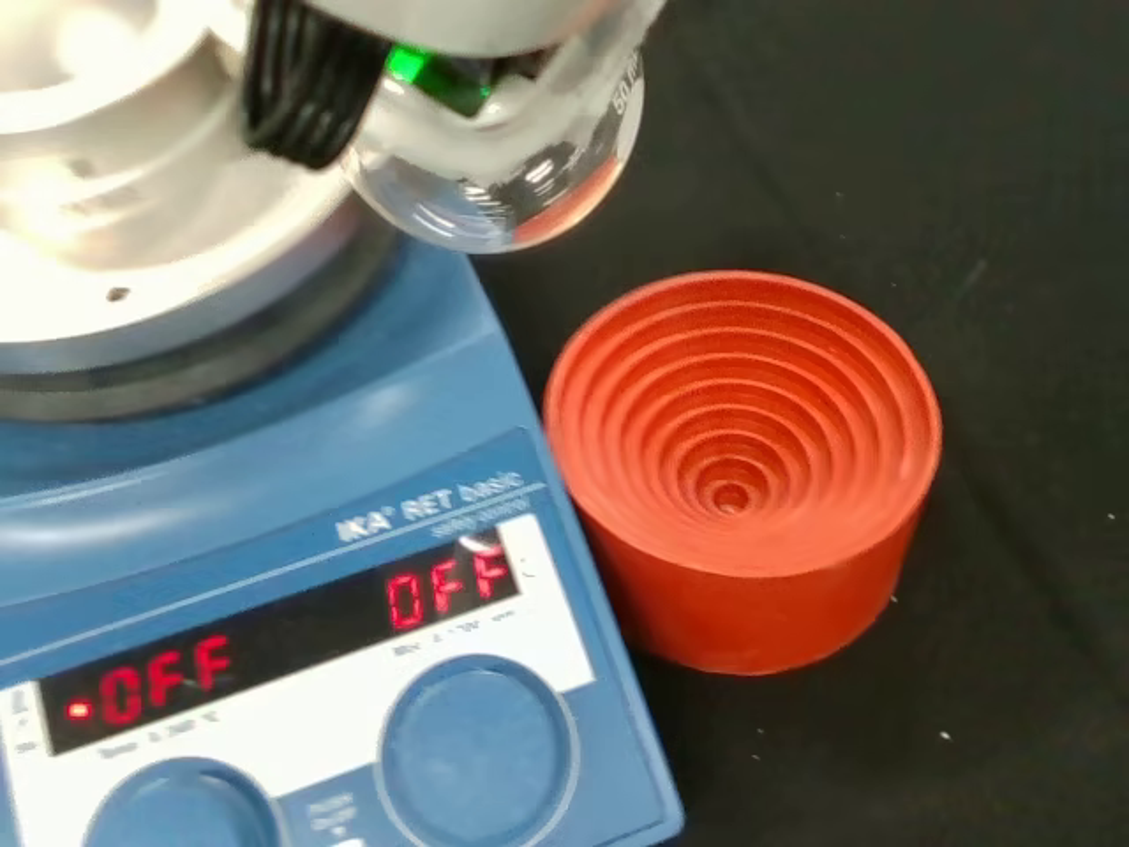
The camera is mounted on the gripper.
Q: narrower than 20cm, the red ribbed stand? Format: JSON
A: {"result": true}
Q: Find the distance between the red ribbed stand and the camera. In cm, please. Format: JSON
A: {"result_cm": 28.8}
